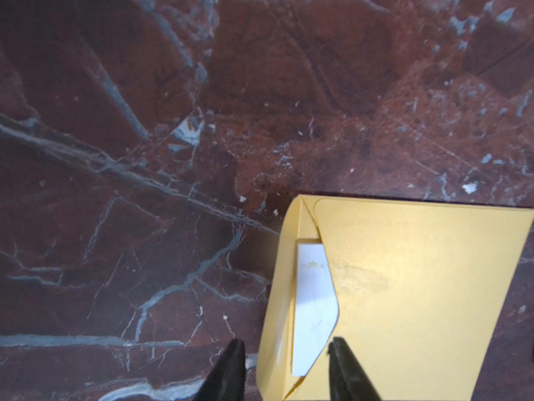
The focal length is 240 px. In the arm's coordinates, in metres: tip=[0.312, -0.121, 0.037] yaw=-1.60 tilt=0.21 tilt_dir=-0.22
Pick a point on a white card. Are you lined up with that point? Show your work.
White card: at (315, 295)
Going straight down, the gripper lands at: (285, 314)
Gap right in the image ~ 0.015 m
Gap up in the image ~ 0.008 m
Image right, in the arm's axes = (cos(yaw), sin(yaw)) = (cos(-1.60), sin(-1.60)) = (-0.029, -1.000)
Image up, in the arm's axes = (-sin(yaw), cos(yaw)) = (1.000, -0.029)
Move = gap right * image right + gap up * image up = 0.015 * (-0.029, -1.000) + 0.008 * (1.000, -0.029) = (0.008, -0.015) m
New position = tip + move = (0.312, -0.121) + (0.008, -0.015) = (0.320, -0.136) m
Length of the move = sqrt(0.008**2 + (-0.015)**2) = 0.017 m
Lined up (within 0.02 m)? 0.017 < 0.02, so yes
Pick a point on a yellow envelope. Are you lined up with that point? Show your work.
Yellow envelope: at (423, 262)
Going straight down, the gripper lands at: (285, 314)
Gap right in the image ~ 0.067 m
Gap up in the image ~ 0.023 m
Image right, in the arm's axes = (cos(yaw), sin(yaw)) = (cos(-1.60), sin(-1.60)) = (-0.029, -1.000)
Image up, in the arm's axes = (-sin(yaw), cos(yaw)) = (1.000, -0.029)
Move = gap right * image right + gap up * image up = 0.067 * (-0.029, -1.000) + 0.023 * (1.000, -0.029) = (0.021, -0.068) m
New position = tip + move = (0.312, -0.121) + (0.021, -0.068) = (0.333, -0.189) m
Length of the move = sqrt(0.021**2 + (-0.068)**2) = 0.071 m
Lined up (within 0.02 m)? 0.071 >= 0.02, so no
